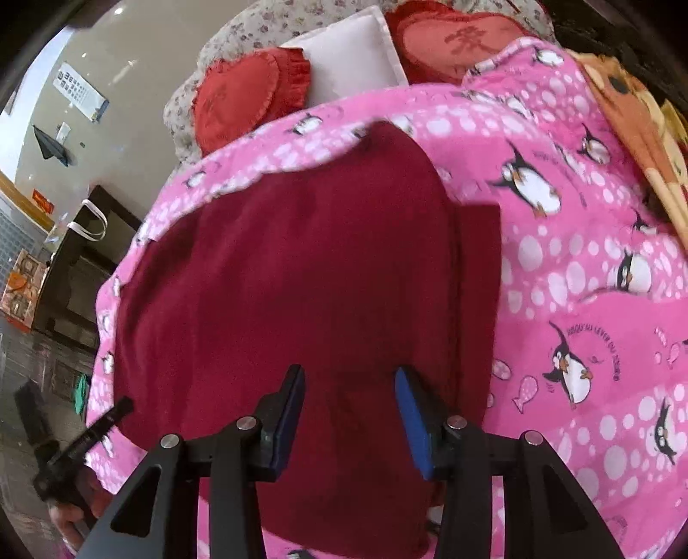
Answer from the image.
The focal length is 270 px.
distance from the surface at 392,208 to the surface at 463,346 is roughly 3.1 in
The estimated depth of the surface at 163,185 from the camera is 46.1 in.
The surface at 322,400 sits 4.9 in from the camera.
Measured point to point, the surface at 163,185 and the surface at 322,400 are 65.9 in apart.
Measured point to point, the surface at 313,315 and the surface at 241,294 are 2.2 in apart.
